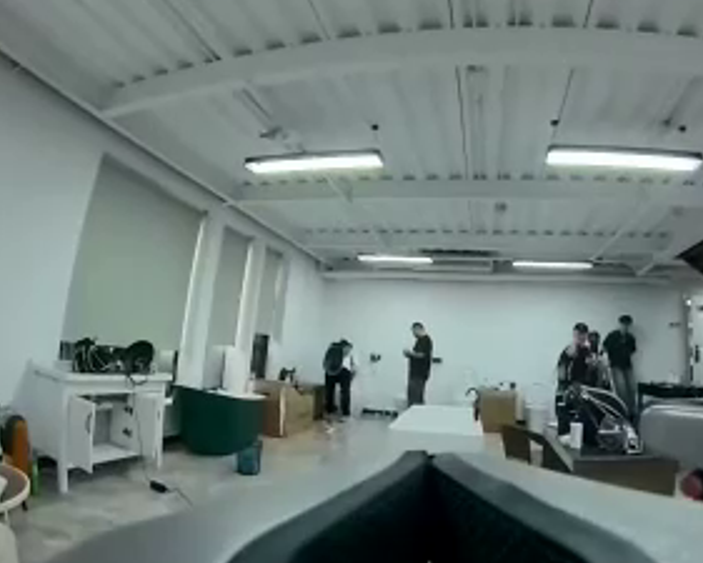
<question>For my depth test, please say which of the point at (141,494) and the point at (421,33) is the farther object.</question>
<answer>Looks like the point at (141,494).</answer>
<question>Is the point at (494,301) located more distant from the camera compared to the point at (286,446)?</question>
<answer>yep</answer>
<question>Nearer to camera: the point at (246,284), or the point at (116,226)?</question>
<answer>Closer: the point at (116,226)</answer>
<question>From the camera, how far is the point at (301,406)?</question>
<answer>Approximately 4.99 m.</answer>
